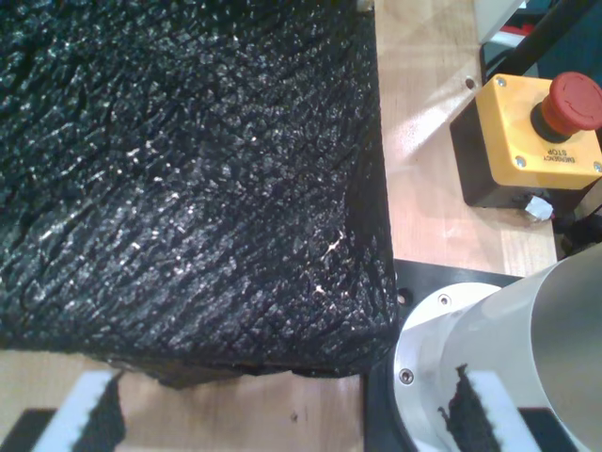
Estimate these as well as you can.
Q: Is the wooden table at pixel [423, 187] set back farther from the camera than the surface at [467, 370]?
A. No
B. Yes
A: B.
